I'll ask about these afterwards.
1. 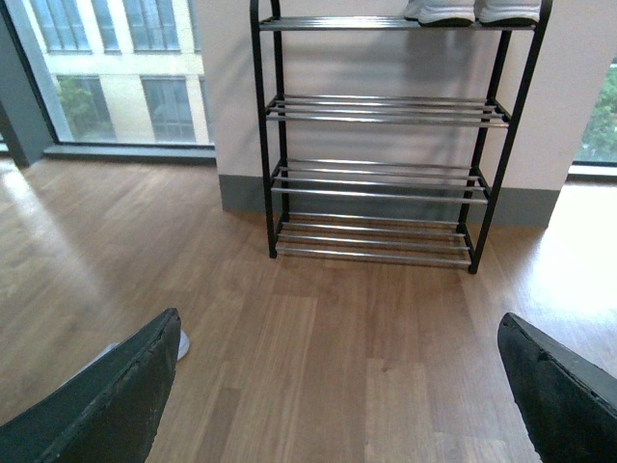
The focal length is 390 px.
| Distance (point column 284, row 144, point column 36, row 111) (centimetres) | 109.1 |
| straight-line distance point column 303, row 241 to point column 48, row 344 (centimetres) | 60.7 |
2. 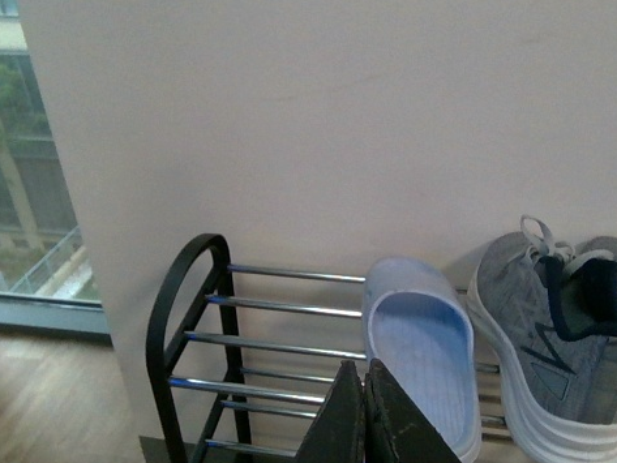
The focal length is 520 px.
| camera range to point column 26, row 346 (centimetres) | 126.1 |
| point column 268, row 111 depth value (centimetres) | 50.4 |
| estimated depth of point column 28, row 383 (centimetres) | 115.6 |
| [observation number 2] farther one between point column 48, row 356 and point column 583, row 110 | point column 48, row 356 |
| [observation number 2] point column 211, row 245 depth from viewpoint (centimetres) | 53.8 |
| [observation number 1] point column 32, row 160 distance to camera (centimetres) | 149.0 |
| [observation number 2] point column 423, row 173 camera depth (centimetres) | 50.5 |
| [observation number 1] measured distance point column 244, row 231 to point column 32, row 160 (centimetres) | 104.0 |
